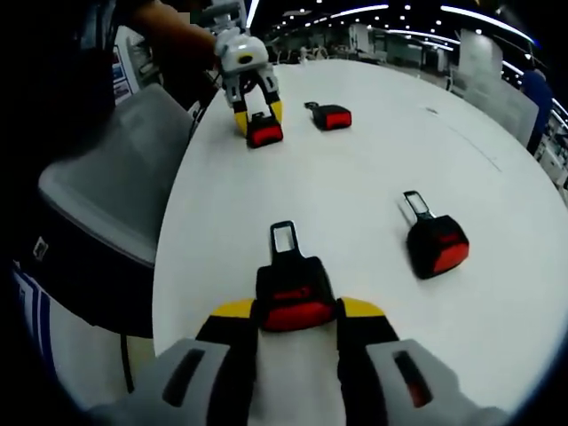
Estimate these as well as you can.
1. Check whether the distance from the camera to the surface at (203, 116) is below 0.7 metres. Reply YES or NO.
YES
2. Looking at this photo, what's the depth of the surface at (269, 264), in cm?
Around 15.4 centimetres
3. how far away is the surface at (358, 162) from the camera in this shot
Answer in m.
Around 0.219 metres
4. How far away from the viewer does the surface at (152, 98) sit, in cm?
Around 27.6 centimetres
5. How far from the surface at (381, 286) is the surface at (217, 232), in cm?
Around 15.9 centimetres
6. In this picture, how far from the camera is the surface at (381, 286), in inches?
Around 5.0 inches
